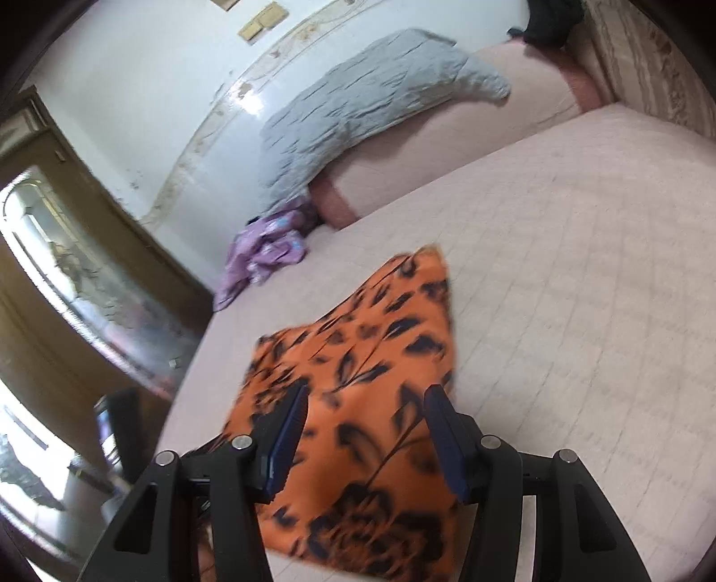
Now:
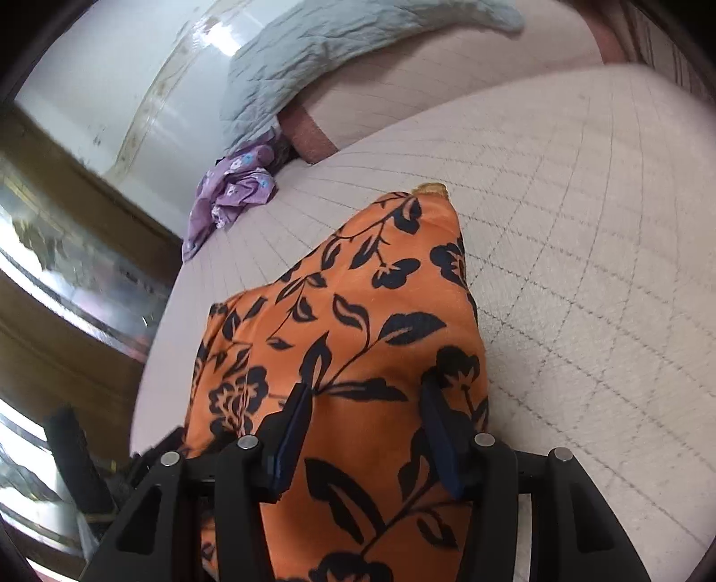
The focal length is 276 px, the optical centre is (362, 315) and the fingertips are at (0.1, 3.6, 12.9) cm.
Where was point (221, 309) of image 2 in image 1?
[269, 339]
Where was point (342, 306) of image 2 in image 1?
[362, 332]
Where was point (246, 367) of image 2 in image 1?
[289, 381]
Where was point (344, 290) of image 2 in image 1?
[364, 321]
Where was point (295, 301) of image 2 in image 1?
[332, 332]
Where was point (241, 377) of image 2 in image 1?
[284, 387]
